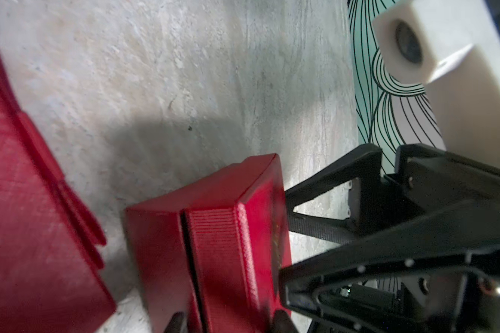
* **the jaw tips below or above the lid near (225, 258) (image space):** below
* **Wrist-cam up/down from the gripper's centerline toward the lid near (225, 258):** up
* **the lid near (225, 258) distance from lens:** 8 cm
